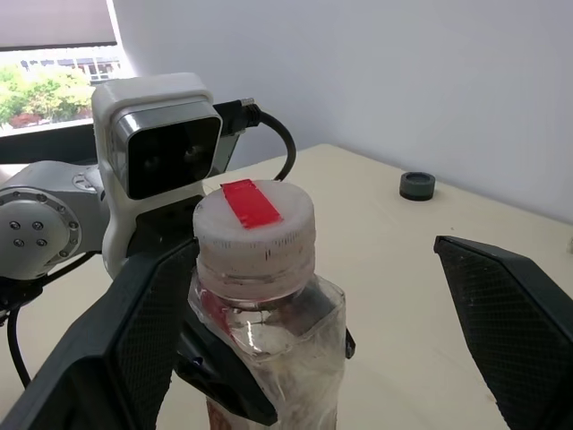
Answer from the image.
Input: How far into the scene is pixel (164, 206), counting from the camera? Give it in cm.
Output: 17.8cm
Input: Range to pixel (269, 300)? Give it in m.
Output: 0.115m
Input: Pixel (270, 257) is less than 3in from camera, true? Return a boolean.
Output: false
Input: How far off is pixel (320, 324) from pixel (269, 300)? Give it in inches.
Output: 0.8in
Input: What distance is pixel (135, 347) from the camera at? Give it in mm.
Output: 62mm
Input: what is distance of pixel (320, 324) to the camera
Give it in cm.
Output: 11.8cm
